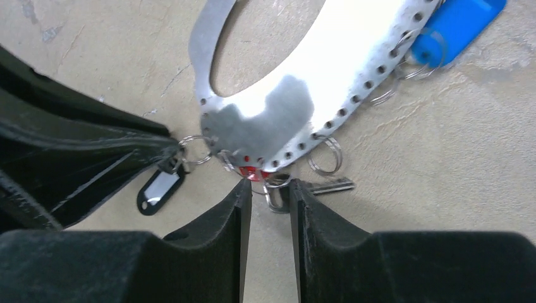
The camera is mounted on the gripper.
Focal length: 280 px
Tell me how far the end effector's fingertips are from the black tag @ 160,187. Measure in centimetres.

9.0 centimetres.

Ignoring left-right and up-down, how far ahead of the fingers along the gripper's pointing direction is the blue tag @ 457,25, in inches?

1.7 inches.

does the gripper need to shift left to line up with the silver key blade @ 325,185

No.

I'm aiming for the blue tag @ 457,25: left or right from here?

Right.

